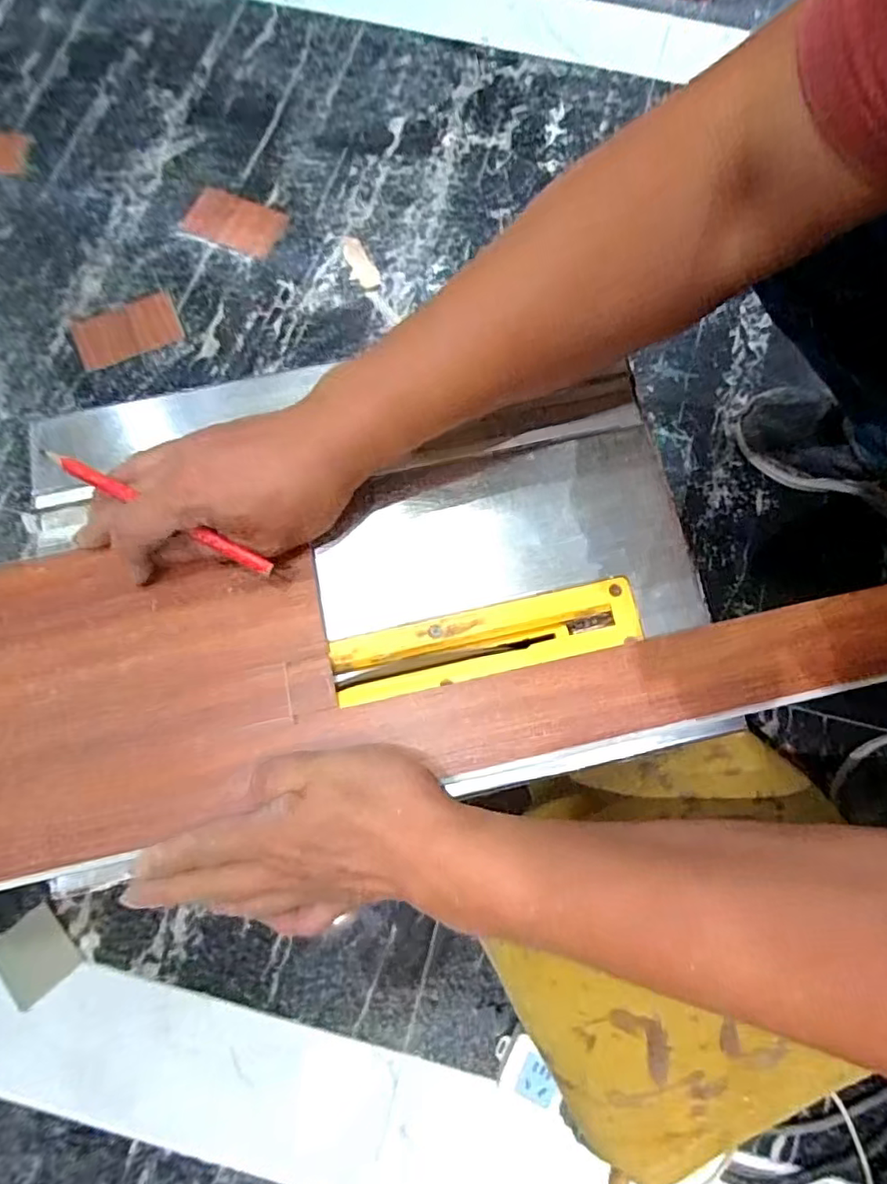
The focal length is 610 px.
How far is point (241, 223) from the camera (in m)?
0.78
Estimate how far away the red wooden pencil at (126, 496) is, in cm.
34.6
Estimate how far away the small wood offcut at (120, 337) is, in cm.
74.5
